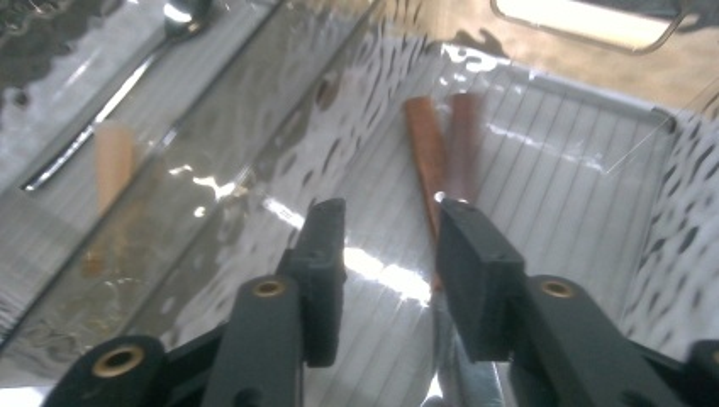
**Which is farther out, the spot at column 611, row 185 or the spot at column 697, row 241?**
the spot at column 611, row 185

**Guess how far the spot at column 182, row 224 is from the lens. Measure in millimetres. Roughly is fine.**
155 millimeters

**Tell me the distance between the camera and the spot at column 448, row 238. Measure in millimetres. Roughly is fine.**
95 millimeters

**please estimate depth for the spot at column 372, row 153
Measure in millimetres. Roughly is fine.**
210 millimeters

